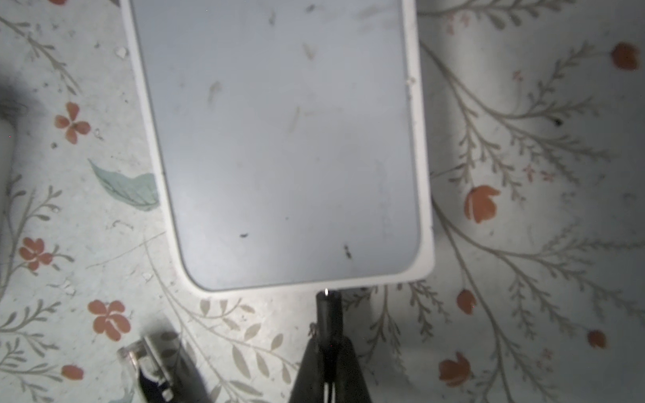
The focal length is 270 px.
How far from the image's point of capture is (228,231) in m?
0.076

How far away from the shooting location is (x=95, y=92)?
93mm

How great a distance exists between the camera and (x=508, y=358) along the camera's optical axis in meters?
0.090

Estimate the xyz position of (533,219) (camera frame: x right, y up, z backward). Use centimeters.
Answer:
(6.8, -0.5, -8.3)

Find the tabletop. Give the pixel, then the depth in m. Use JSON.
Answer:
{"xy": [541, 256], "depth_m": 0.085}

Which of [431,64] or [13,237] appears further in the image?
[13,237]

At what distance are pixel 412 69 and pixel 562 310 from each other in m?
0.089

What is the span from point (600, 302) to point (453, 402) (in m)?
0.058

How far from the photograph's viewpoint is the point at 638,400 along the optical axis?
0.287 feet

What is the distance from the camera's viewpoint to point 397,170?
67mm

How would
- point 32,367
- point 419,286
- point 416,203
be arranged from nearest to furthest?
1. point 416,203
2. point 419,286
3. point 32,367

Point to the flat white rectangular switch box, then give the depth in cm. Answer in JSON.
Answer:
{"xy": [285, 133], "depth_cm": 7.2}

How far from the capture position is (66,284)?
0.105 meters

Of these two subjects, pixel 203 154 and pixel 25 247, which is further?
pixel 25 247

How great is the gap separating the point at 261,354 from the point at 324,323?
3.5cm

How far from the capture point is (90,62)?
3.62 inches

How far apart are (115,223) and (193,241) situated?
0.044 m

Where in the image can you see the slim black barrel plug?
(328, 310)

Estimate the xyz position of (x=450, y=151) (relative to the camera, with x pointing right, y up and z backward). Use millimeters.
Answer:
(41, 15, -83)

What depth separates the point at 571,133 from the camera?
79 millimetres
